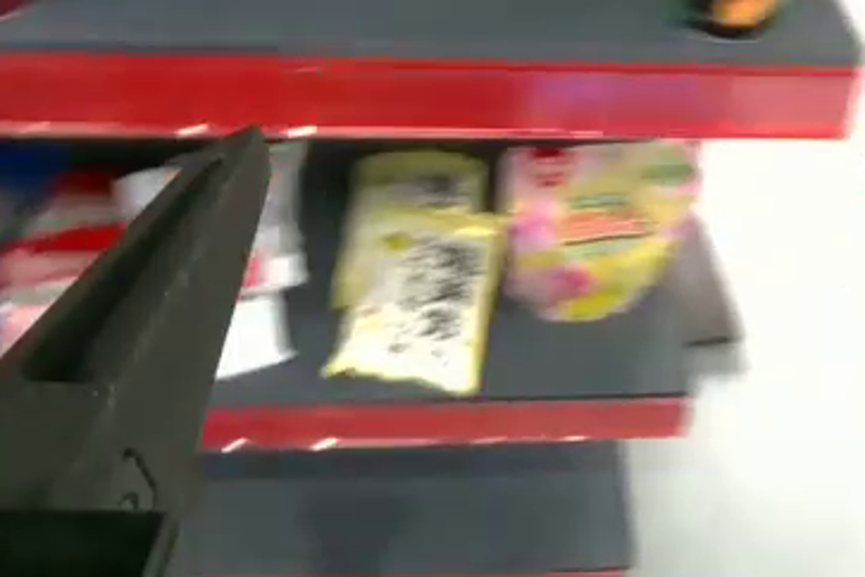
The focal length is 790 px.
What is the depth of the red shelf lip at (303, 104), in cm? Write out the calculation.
Physical span ~ 3.7 cm
Opposite edges: (303, 58), (303, 132)
Apparent span = 132 - 58 = 74 px
Depth = focal length * physical span / apparent span = 790 * 3.7 / 74 = 39.5 cm
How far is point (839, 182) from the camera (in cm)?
158.6
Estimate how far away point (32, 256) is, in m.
0.74
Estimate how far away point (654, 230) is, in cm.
70.1
